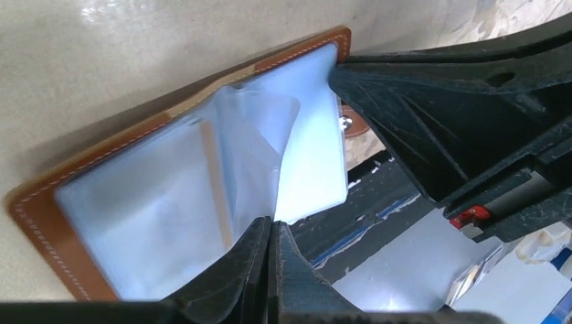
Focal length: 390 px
1. Tell me how far into the scene point (537, 91) sits, measured from the camera.
Around 5.1 inches
2. What's the depth of point (493, 203) in this frame?
Around 6.1 inches
3. Can you tell how far point (148, 206) is from the camera?
Around 6.7 inches
4. I'd like to know the distance between point (148, 206) and point (564, 80).
Around 6.3 inches
5. Compare the depth of point (227, 53) and point (564, 80); which is closer to the camera?
Point (564, 80)
6. Can you tell how far point (180, 5) is from the camera?
Around 5.3 inches
7. Give me the range from the camera to point (61, 131).
Around 5.3 inches
